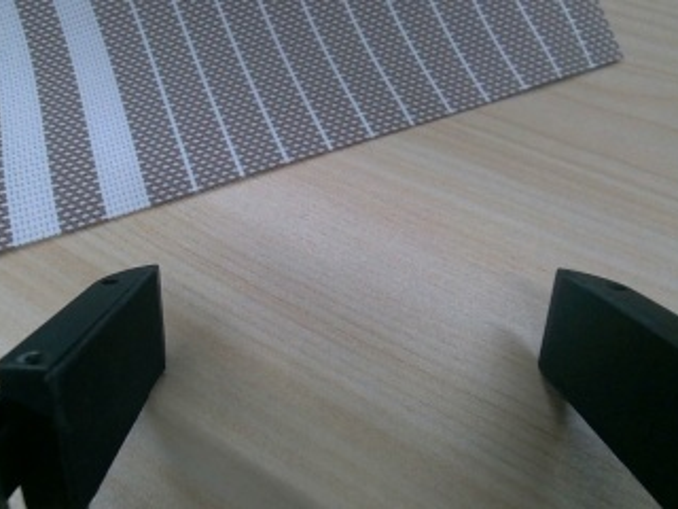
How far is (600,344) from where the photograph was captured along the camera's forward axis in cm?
7.5

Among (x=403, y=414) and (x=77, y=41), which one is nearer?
(x=403, y=414)

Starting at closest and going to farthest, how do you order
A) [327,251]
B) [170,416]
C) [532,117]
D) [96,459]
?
[96,459] < [170,416] < [327,251] < [532,117]

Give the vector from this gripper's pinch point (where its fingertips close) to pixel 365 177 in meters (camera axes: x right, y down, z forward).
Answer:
(0.006, -0.027, 0.013)

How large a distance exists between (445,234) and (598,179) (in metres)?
0.048

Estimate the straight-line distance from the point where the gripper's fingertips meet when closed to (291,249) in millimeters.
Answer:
15

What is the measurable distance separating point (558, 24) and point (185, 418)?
0.559ft

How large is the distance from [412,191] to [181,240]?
6.1 centimetres

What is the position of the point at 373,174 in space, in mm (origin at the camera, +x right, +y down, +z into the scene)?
(9, -22, 127)

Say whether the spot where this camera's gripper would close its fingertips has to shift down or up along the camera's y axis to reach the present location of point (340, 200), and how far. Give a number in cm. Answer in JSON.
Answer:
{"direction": "up", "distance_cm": 2.1}

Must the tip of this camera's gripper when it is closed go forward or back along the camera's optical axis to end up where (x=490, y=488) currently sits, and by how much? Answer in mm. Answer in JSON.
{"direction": "back", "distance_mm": 22}

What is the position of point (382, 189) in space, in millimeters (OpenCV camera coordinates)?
(11, -17, 124)

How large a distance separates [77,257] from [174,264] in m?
0.024

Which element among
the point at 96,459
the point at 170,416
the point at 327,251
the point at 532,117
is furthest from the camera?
the point at 532,117

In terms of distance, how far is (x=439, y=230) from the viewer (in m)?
0.119

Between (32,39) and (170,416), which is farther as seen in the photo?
(32,39)

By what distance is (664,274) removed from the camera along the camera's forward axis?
0.117 metres

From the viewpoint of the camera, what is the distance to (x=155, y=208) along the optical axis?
4.62 inches

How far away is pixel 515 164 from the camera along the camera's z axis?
131 mm

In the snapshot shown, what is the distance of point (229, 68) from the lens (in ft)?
0.472

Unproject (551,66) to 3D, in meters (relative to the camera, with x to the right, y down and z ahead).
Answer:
(0.068, -0.060, 0.152)

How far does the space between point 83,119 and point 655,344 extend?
144 millimetres

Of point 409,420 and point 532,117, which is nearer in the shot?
point 409,420

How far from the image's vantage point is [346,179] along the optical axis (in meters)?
0.125

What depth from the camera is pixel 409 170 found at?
0.128m

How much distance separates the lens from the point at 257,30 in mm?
153

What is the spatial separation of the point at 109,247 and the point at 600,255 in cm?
12.2
